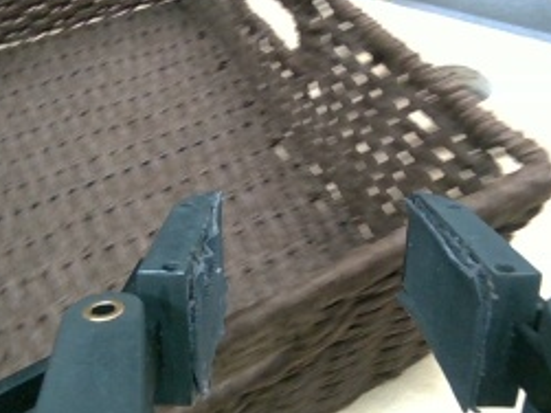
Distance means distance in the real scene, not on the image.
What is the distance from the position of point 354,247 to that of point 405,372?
0.069 m

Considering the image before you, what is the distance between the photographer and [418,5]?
1569 millimetres

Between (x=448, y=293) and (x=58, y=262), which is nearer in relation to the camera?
(x=448, y=293)

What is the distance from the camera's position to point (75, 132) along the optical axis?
1.057ft

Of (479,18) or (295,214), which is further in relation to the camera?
(479,18)

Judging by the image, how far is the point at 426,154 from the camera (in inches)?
8.33

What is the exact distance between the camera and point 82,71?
0.365 meters

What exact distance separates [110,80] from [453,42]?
275mm

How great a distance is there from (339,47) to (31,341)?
0.213 metres

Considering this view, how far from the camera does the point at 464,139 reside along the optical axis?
0.630ft

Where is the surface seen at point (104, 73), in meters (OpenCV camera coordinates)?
(-0.131, -0.102, 0.363)

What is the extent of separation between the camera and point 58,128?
1.070ft

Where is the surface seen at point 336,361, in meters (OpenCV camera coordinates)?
(0.022, 0.057, 0.176)

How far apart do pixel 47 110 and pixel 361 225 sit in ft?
0.773

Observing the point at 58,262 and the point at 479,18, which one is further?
the point at 479,18

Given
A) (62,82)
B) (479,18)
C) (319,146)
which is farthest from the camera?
(479,18)

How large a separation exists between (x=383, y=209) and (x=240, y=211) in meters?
0.082

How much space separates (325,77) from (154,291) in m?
0.214

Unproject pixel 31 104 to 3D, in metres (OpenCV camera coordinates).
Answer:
(-0.177, -0.074, 0.342)

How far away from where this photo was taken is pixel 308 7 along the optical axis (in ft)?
0.854

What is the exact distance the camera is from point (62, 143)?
0.315 meters

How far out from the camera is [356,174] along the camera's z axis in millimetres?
258

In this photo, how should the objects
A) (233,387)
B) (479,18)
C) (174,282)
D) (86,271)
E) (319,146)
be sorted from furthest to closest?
(479,18), (319,146), (86,271), (233,387), (174,282)
